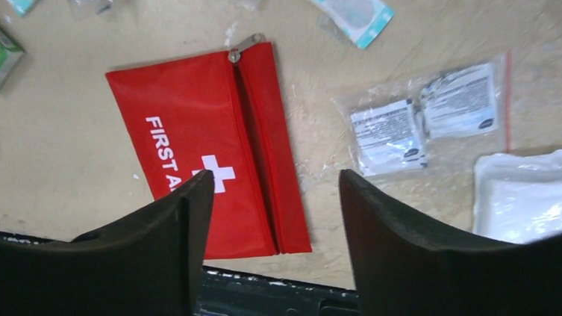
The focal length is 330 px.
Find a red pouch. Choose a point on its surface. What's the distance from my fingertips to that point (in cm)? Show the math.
Where the fingertips would meet: at (276, 175), depth: about 15.0 cm
Red pouch: at (200, 104), depth: about 24.8 cm
Ahead = object depth - fingertip depth = 24.8 - 15.0 = 9.8 cm
Right of the fingertips: about -5.9 cm
Down from the fingertips: about -4.4 cm
Distance = sqrt(ahead^2 + right^2 + down^2) = sqrt(9.8^2 + (-5.9)^2 + (-4.4)^2) = 12.3 cm
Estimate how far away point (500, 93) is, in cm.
22.9
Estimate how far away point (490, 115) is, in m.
0.235
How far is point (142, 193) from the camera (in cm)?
31.4
